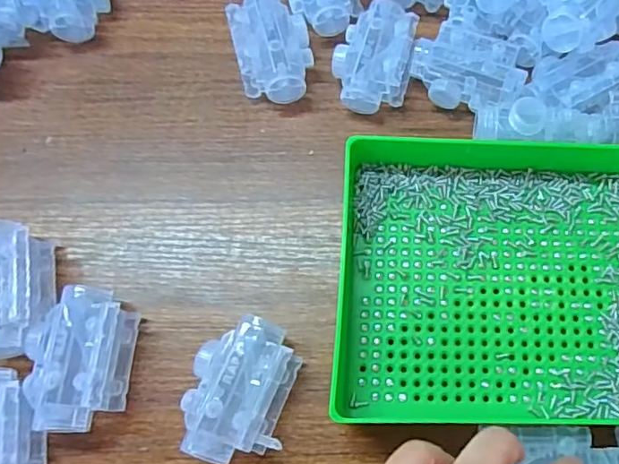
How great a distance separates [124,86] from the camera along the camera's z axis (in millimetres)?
379

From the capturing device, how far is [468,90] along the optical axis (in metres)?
0.33

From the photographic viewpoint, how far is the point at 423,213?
12.18 inches

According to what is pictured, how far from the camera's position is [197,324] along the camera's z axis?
12.53 inches

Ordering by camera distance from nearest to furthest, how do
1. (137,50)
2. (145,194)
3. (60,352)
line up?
(60,352) → (145,194) → (137,50)

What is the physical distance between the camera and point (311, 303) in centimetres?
31.3

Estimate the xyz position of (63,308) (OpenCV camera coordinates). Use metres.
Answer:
(-0.117, 0.038, 0.303)

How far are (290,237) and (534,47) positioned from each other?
190mm

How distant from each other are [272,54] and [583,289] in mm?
223

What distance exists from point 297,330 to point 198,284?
6.2 cm

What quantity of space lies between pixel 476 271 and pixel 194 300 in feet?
0.51

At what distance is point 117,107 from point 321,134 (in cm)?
12.7

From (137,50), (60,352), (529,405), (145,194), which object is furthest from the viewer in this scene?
(137,50)

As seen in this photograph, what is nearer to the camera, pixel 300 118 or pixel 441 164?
pixel 441 164

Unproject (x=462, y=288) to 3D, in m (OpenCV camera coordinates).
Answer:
(0.083, 0.031, 0.290)

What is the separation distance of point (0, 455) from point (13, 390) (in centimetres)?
2.9

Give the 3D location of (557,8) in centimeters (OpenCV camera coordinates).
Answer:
(14.3, -12.9, 30.3)

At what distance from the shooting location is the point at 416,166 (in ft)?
1.04

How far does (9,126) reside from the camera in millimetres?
376

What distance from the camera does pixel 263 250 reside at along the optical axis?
0.33 metres

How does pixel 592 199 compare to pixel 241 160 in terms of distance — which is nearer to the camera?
pixel 592 199

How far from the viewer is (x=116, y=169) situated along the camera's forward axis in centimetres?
36.0

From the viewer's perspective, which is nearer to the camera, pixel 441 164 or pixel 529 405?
pixel 529 405
